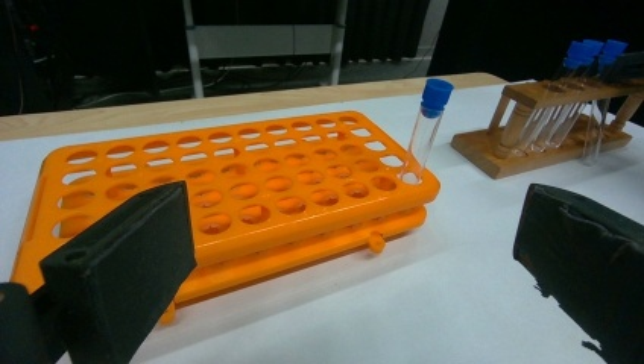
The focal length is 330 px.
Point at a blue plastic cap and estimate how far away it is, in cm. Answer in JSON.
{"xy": [436, 91], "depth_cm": 19.0}
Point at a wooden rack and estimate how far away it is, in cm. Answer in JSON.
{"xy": [483, 146], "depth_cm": 35.0}
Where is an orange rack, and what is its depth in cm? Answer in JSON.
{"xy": [301, 197], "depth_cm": 20.4}
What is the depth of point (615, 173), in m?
0.363
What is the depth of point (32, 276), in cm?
14.5
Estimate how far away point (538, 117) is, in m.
0.319
